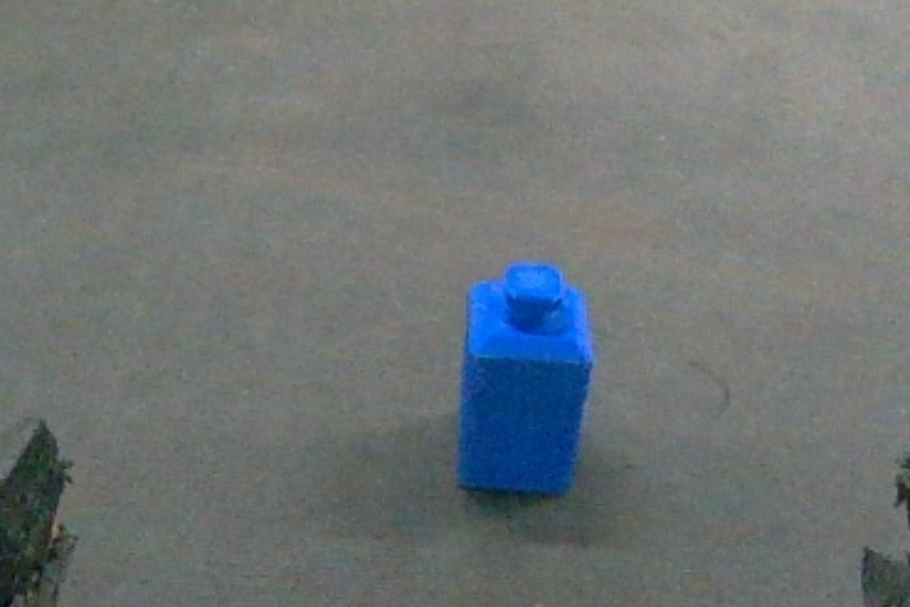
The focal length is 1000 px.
(1) The blue container at pixel [528, 344] less wide than 0.03 m? Write 1 for yes and 0 for no.
Solution: 0
(2) Report the depth value at the blue container at pixel [528, 344]. [m] No need to be exact. Digits only.
Solution: 0.37
